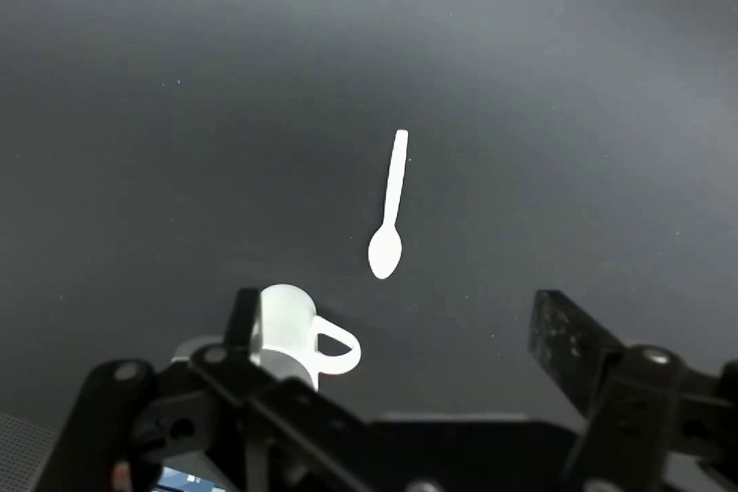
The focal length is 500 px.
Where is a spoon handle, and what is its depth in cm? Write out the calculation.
Position in the image: (401, 139)
Edges: (388, 223), (402, 130)
Apparent size = √((402 - 388)² + (223 - 130)²) = 94 px
Actual size ≈ 9.0 cm
Distance from the camera = focal length × actual size / apparent size = 500 × 9.0 / 94 = 47.9 cm
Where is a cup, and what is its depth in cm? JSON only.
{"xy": [289, 326], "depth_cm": 44.3}
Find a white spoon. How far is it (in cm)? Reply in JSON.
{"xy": [386, 247], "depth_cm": 50.7}
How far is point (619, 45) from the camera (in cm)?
42.1
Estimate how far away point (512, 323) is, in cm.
53.4
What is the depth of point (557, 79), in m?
0.436
